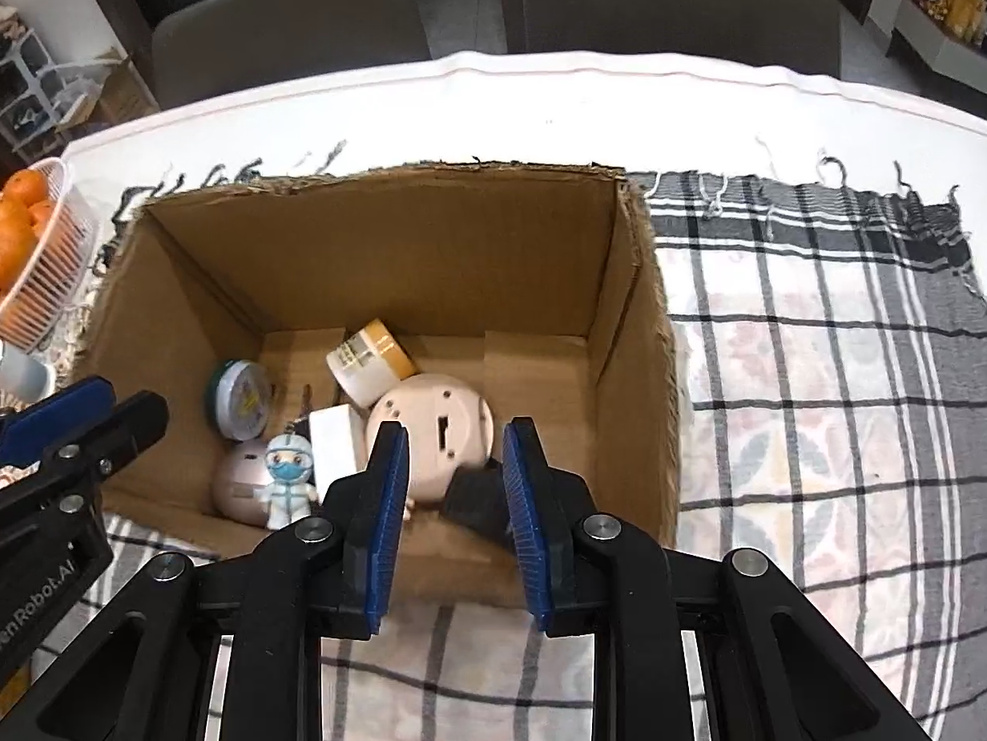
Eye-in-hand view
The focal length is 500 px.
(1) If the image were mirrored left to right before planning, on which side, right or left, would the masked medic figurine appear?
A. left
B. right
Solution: B
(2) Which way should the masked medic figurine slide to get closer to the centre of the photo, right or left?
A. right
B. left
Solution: A
